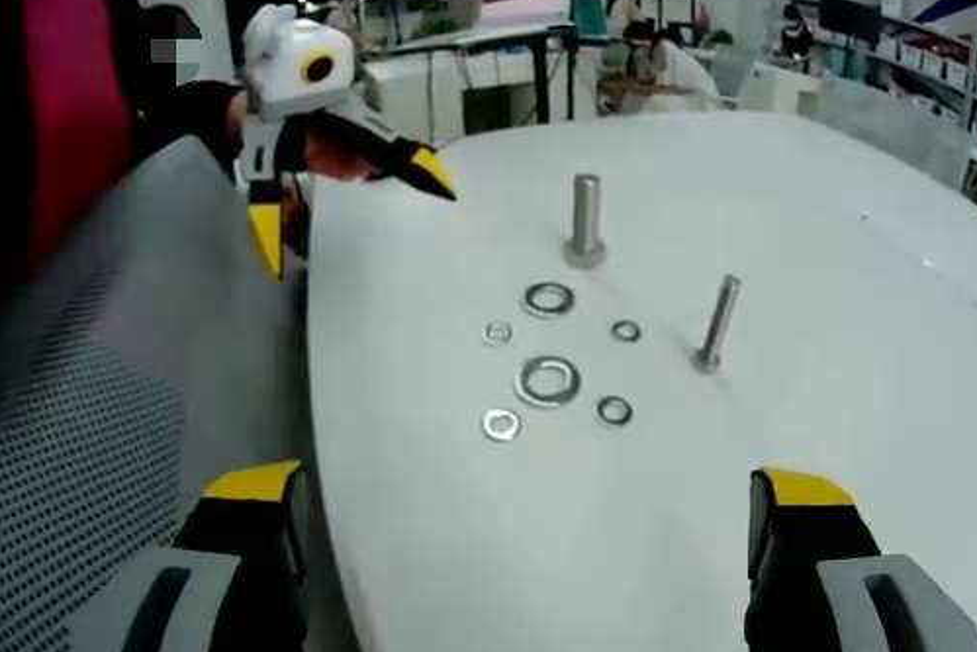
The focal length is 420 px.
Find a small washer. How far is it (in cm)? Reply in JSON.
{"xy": [547, 298], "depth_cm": 28.0}
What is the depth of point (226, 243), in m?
0.243
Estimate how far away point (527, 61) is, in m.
1.780
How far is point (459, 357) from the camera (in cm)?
24.1
